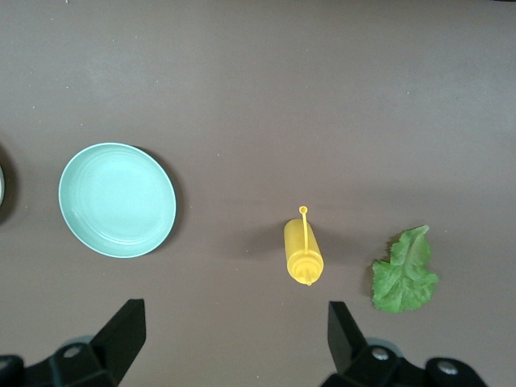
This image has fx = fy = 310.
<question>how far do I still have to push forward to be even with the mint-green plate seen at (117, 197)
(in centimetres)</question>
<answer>37.9 cm</answer>
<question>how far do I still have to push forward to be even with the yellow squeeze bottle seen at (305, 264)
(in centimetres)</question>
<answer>22.4 cm</answer>
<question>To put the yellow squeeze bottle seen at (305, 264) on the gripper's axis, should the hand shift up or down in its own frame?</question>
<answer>Down</answer>
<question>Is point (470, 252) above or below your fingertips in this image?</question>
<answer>Above</answer>
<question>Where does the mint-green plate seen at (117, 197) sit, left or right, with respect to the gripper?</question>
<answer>Left</answer>
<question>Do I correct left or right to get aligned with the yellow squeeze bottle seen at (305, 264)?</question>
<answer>Right</answer>
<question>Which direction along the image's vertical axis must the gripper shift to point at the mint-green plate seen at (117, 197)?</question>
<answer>Up</answer>
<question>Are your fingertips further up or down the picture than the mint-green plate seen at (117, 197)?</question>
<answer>Down</answer>
